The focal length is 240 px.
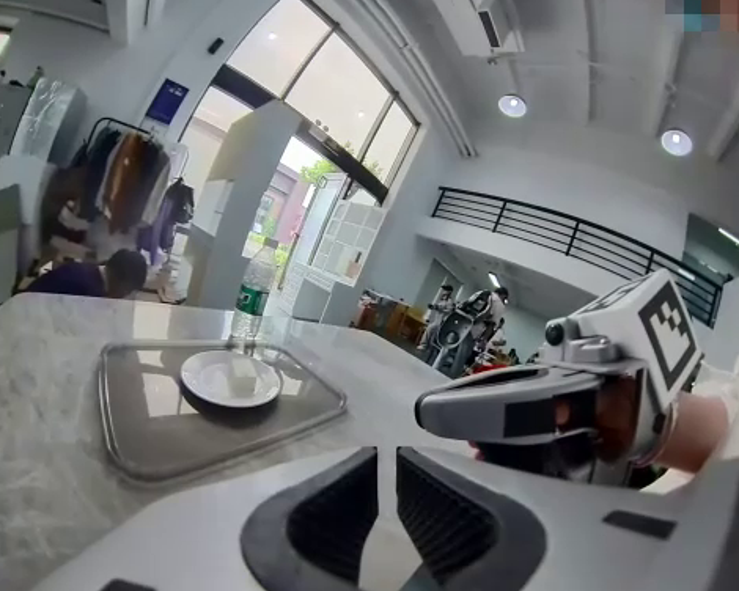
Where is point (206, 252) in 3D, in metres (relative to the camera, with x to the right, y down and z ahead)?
(-1.122, -0.324, 1.492)

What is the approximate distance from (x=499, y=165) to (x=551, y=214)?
1.517 meters

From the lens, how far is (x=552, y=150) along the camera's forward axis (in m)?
3.656

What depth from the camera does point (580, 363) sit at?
10.3 centimetres

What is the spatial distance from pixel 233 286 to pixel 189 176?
70.16 inches

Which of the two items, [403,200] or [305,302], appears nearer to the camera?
[305,302]

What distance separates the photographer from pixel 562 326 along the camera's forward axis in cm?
12.8

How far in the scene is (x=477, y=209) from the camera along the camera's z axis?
4407 millimetres

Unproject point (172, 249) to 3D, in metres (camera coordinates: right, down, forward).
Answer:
(-1.981, -0.523, 2.044)

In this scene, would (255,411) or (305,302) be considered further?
(305,302)

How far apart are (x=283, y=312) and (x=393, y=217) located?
2.608 m

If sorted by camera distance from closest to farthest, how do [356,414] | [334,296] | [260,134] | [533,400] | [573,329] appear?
[533,400], [573,329], [356,414], [260,134], [334,296]

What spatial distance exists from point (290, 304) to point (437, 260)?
13.277 ft

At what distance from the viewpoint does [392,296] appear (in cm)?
507.9

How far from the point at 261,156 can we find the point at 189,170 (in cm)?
157.3

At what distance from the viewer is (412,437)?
14.11 inches

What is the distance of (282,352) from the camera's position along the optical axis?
481 millimetres

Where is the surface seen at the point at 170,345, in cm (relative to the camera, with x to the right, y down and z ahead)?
(-32.9, 7.1, 32.5)

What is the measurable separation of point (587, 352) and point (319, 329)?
72.8cm

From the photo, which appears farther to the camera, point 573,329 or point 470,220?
point 470,220

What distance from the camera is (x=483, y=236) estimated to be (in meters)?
4.152

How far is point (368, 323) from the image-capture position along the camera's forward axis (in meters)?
3.869

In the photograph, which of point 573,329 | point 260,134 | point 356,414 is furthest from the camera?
point 260,134
